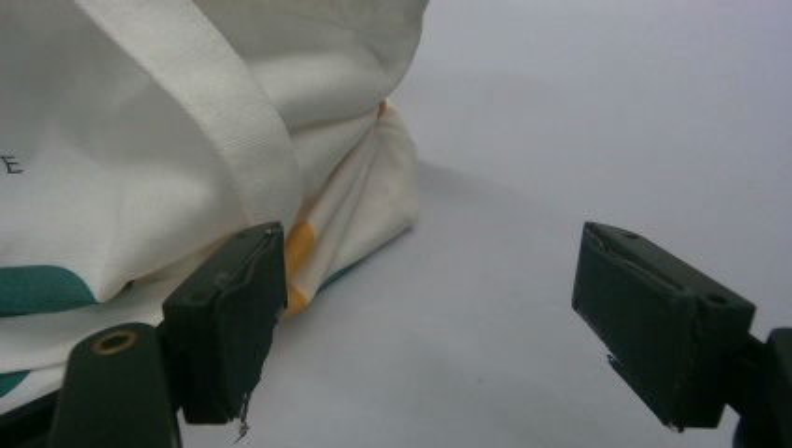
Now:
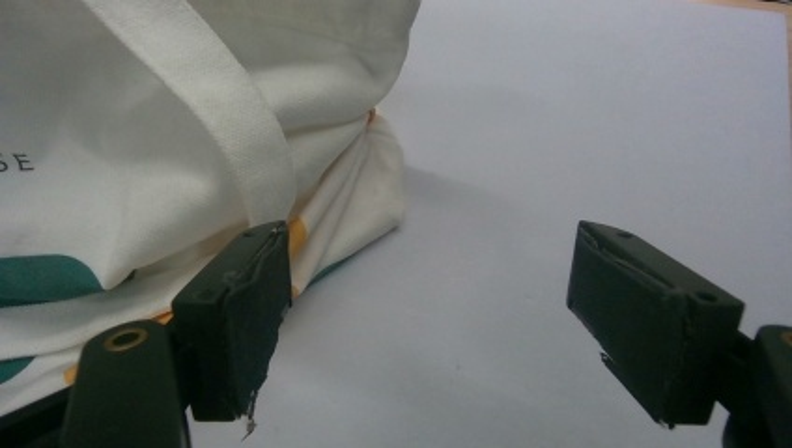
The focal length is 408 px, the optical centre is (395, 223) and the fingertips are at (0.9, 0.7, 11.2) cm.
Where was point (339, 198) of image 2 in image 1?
[348, 199]
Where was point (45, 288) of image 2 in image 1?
[36, 300]
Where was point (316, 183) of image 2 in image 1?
[324, 184]
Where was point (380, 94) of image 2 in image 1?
[390, 85]
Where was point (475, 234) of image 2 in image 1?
[492, 234]
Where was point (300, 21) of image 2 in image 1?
[304, 6]
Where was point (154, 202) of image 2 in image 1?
[148, 209]
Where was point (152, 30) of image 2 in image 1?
[138, 18]
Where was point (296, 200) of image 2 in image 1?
[302, 203]
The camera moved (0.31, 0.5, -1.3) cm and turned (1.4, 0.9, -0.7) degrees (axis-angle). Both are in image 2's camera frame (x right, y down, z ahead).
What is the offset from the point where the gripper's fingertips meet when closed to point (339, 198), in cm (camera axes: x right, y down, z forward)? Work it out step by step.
Same point in image 1: (348, 199)
Lens distortion: small
Without the rotation = (348, 199) rotated by (-1.4, -0.9, 0.7) degrees = (342, 208)
Parallax in y = 208 - 198 = 10 px
Pixels from centre = 208 - 223 = -15 px
Depth = (focal length * move down - pixels from centre * move ahead) / parallax = (408 * 0.5 - (-15) * (-1.3)) / 10 = (204 - 19.5) / 10 = 184.5 / 10 = 18.4 cm
Right of the camera = (x - centre x) * depth / focal length = (339 - 395) * 18.4 / 408 = -2.5 cm
Down from the camera = (y - centre y) * depth / focal length = (198 - 223) * 18.4 / 408 = -1.1 cm
From the fingertips = (right, down, depth) - fingertips = (-2.5, -1.1, 18.4) - (0.9, 0.7, 11.2) = (-3.4, -1.8, 7.2) cm
Would the fingertips close on that exact spot? no
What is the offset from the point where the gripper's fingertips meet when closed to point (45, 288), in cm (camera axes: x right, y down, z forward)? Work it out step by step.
Same point in image 1: (36, 300)
Lens distortion: small
Without the rotation = (36, 300) rotated by (-1.4, -0.9, 0.7) degrees = (22, 307)
Parallax in x = 22 - 45 = -23 px
Pixels from centre = 22 - 395 = -373 px
Depth = (focal length * move right - pixels from centre * move ahead) / parallax = (408 * 0.31 - (-373) * (-1.3)) / (-23) = (126.48 - 484.9) / (-23) = -358.42 / (-23) = 15.6 cm
Right of the camera = (x - centre x) * depth / focal length = (45 - 395) * 15.6 / 408 = -13.4 cm
Down from the camera = (y - centre y) * depth / focal length = (288 - 223) * 15.6 / 408 = 2.5 cm
From the fingertips = (right, down, depth) - fingertips = (-13.4, 2.5, 15.6) - (0.9, 0.7, 11.2) = (-14.3, 1.8, 4.4) cm
Would the fingertips close on that exact spot? no
